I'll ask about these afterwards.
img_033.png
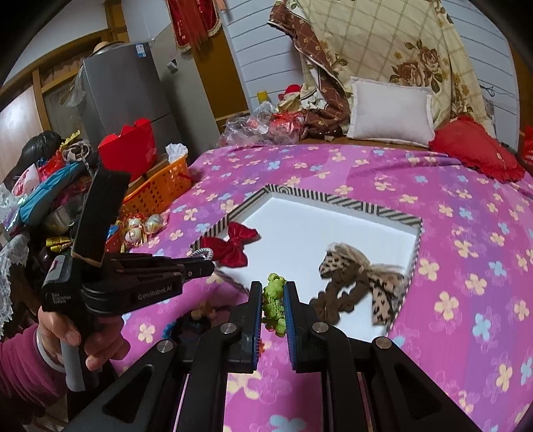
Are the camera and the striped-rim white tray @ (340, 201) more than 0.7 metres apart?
nope
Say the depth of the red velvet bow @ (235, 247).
about 0.347 metres
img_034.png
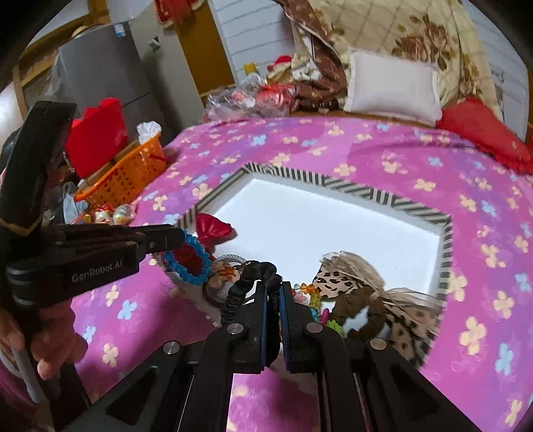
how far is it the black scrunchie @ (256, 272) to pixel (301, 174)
about 0.206 metres
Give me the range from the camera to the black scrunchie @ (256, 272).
about 0.131 metres
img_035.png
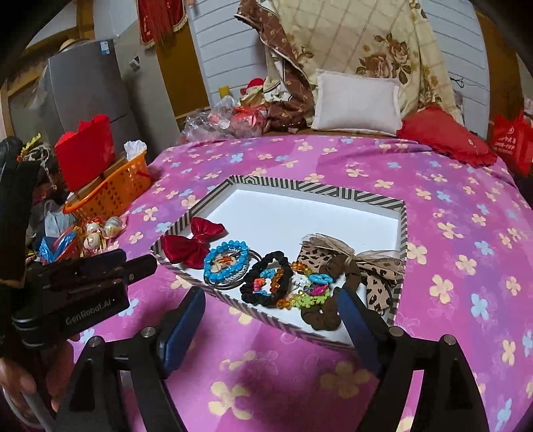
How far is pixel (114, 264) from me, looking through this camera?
about 0.169 metres
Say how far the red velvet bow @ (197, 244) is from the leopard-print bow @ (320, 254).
about 0.176 metres
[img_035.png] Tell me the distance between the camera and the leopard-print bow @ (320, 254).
about 0.252 metres
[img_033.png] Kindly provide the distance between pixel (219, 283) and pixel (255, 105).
about 1.272 metres
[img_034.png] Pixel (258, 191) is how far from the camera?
about 0.340 metres
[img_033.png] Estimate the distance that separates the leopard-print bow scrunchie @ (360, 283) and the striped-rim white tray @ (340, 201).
about 0.175 metres
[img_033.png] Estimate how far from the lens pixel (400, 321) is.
about 0.194 metres
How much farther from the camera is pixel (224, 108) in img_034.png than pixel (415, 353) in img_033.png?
0.585 metres
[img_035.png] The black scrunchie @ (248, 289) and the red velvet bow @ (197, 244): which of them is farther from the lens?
the red velvet bow
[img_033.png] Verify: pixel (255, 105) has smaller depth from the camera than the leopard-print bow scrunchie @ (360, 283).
nope
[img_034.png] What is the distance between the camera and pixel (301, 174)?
about 0.292 metres
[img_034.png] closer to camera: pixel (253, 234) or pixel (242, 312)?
pixel (242, 312)
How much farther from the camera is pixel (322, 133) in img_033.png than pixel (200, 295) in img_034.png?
0.610 metres
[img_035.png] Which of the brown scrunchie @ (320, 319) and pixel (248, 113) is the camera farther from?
pixel (248, 113)
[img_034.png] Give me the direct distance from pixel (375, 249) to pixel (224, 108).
about 0.832 metres
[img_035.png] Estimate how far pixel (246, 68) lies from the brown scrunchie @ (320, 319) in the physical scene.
about 1.284 metres
